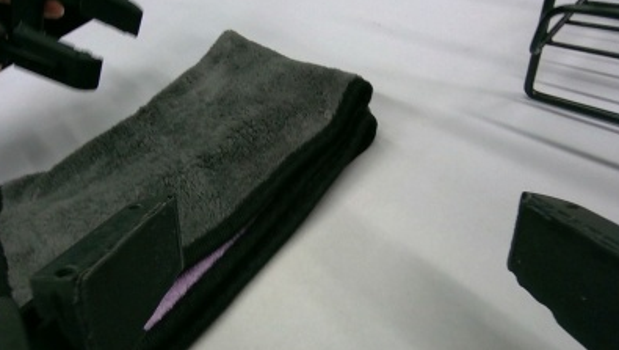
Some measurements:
[request] What's the range from the camera to pixel x=458, y=124? Reply in plain English.
[reply] Depth: 18.2 centimeters.
[request] Which has more distance from the camera: pixel x=339, y=187 or pixel x=202, y=331? Reply in plain English.
[reply] Pixel x=339, y=187 sits farther back.
[request] Where along the depth axis is pixel x=557, y=270, counting from the camera? Reply in plain English.
[reply] 7.5 centimeters or so.
[request] Compute the depth of pixel x=165, y=347 in camera coordinates. Reply in plain English.
[reply] 14.2 centimeters, roughly.
[request] depth of pixel x=18, y=101
Reply in plain English.
[reply] It's 35.6 centimeters away.
